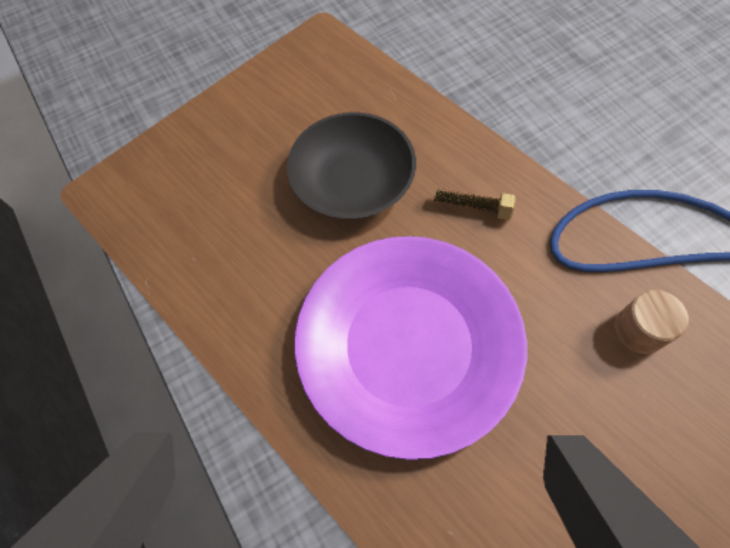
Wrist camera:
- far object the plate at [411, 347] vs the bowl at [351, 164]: bowl
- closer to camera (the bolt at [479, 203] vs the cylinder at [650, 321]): cylinder
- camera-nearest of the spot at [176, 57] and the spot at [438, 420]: spot at [438, 420]
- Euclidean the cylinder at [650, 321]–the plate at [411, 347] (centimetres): 15.3
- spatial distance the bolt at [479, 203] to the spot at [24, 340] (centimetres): 104.6
